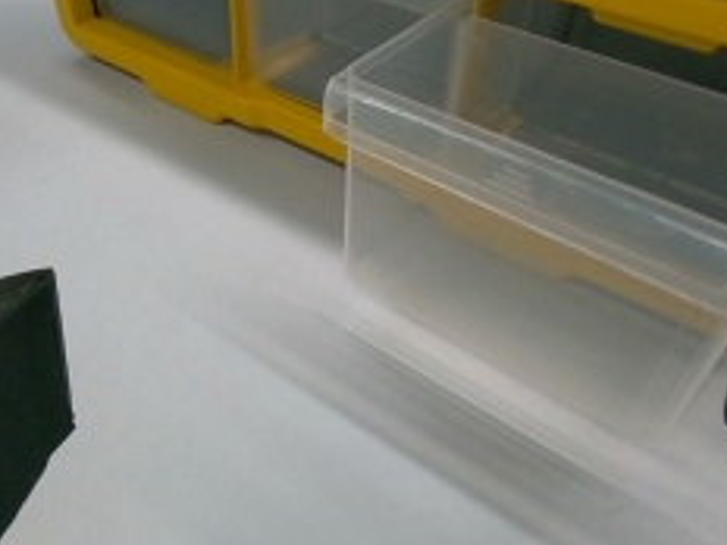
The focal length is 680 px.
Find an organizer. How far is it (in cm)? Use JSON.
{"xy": [581, 192], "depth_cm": 15.4}
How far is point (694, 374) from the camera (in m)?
0.179
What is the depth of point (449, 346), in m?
0.250
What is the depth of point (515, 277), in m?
0.192
